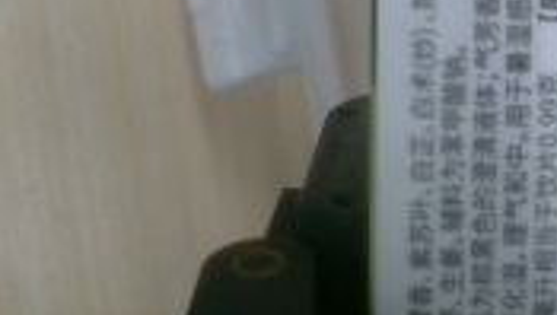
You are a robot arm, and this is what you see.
How far is the surface at 402,11 from where the picture was taken (millimeters)? Answer: 64
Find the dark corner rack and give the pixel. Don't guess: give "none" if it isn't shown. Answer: none
From the camera, how far is the surface at 431,58 (millimeters)? Answer: 64
What depth does the camera see the white-sided box at 536,39 at (millimeters)? Don't guess: give "none" if it isn't shown. Answer: 62
